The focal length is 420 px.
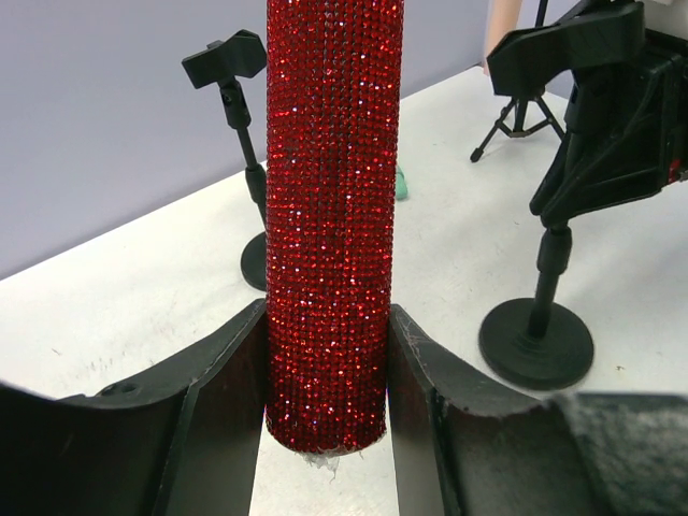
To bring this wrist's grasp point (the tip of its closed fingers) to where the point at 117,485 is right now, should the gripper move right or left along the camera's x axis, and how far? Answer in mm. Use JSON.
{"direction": "left", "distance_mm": 24}

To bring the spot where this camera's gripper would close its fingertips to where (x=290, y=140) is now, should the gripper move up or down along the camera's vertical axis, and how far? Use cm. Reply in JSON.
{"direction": "up", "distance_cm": 4.9}

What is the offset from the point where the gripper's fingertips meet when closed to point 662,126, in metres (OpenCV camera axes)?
(0.202, -0.101, 0.107)

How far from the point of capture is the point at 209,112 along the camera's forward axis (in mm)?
654

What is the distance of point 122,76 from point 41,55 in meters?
0.088

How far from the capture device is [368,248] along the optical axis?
11.4 centimetres

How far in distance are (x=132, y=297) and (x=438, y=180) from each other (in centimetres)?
46.9

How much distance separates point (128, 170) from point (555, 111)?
0.720 metres

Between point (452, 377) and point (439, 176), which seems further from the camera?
point (439, 176)

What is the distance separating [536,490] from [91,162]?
69.2 centimetres

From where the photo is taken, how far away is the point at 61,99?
533 millimetres

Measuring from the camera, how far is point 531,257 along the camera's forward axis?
0.526 m

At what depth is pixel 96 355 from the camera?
501 mm

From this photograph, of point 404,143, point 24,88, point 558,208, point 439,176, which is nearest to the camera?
point 558,208

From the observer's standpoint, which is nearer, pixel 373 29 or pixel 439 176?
pixel 373 29

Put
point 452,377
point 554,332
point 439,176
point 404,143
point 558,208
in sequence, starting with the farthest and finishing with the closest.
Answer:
point 404,143 > point 439,176 > point 554,332 > point 558,208 > point 452,377

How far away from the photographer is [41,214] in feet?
1.961

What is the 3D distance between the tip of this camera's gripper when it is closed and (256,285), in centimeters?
40.2

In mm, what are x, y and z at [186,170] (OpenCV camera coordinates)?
(-254, -151, 688)

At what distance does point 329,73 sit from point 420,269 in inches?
17.51

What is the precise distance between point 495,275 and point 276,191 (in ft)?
1.472

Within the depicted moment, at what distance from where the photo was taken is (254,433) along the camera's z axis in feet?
0.391

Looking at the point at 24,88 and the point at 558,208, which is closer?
the point at 558,208

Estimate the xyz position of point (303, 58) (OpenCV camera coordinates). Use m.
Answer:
(-0.010, -0.051, 0.105)

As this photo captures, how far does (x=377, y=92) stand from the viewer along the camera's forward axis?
0.357 feet

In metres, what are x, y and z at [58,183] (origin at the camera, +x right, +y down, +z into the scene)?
(-0.398, -0.112, 0.587)

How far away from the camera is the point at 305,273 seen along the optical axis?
0.367ft
